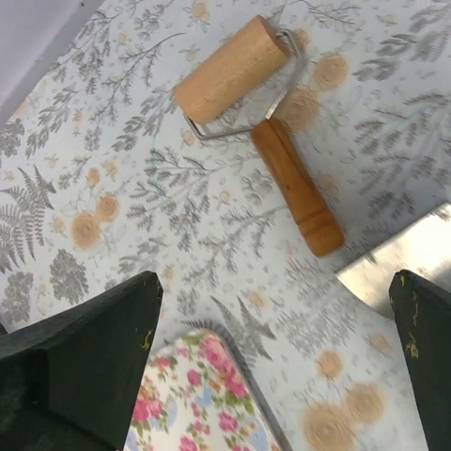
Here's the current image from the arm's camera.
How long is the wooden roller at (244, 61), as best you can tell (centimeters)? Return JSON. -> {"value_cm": 9.3}
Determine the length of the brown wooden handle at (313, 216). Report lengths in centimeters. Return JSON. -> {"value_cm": 11.5}
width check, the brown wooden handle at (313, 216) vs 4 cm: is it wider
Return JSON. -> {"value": false}
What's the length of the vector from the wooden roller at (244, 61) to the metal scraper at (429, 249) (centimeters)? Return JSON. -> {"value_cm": 19.6}
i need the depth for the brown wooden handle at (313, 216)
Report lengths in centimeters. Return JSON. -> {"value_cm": 30.5}
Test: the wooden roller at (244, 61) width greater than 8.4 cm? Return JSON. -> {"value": false}
